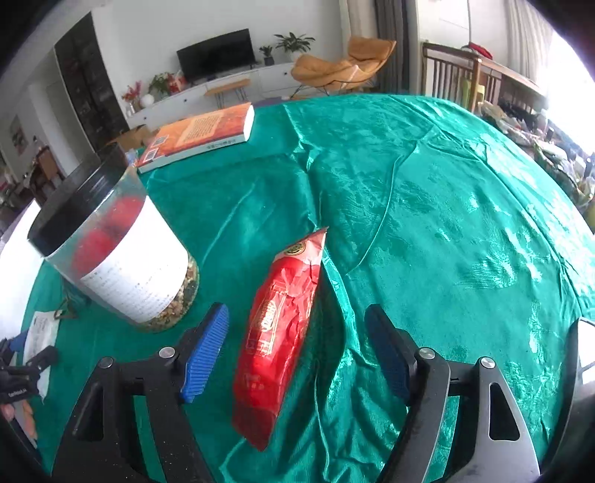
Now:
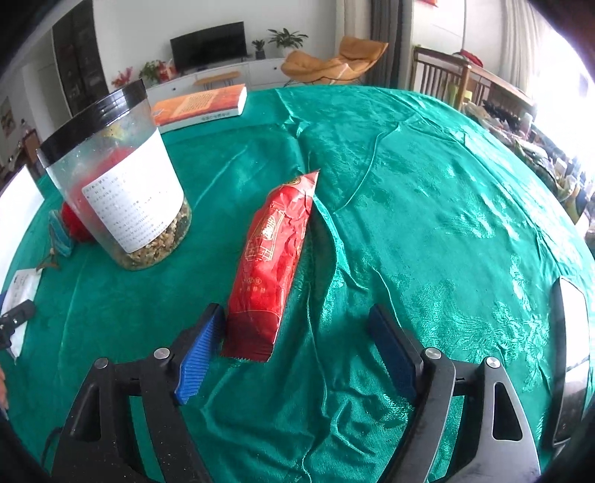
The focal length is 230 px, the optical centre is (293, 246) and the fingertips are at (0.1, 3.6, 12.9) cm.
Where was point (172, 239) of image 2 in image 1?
[181, 306]
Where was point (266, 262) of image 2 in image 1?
[265, 357]
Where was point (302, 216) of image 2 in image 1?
[308, 289]
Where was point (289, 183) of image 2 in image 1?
[293, 251]
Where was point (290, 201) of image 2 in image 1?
[293, 276]
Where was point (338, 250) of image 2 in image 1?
[348, 326]
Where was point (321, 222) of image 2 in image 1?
[331, 293]
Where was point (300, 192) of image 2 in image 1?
[304, 263]
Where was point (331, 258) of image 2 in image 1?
[340, 336]
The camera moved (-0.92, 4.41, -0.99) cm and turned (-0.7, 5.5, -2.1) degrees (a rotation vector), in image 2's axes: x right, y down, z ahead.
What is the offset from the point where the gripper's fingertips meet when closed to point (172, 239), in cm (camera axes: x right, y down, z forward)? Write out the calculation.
In image 1: (181, 306)
Lens distortion: too large to triangulate
Depth ≈ 15.0 cm
Right of the camera ≈ -8.8 cm
Down from the camera ≈ -0.5 cm
From the fingertips = (right, down, depth) − fingertips = (-8.8, -0.5, 15.0) − (0.1, 3.6, 12.9) = (-8.9, -4.1, 2.1) cm
Would closing now pinch that exact spot? no
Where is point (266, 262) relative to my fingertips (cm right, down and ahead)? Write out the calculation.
In image 1: (265, 357)
Lens distortion: too large to triangulate
Depth ≈ 10.9 cm
Right of the camera = (x − centre x) × depth ÷ focal length = (266 − 293) × 10.9 ÷ 230 = -1.3 cm
Down from the camera = (y − centre y) × depth ÷ focal length = (262 − 246) × 10.9 ÷ 230 = 0.8 cm
From the fingertips = (right, down, depth) − fingertips = (-1.3, 0.8, 10.9) − (0.1, 3.6, 12.9) = (-1.4, -2.8, -2.0) cm
Would closing now pinch that exact spot? no
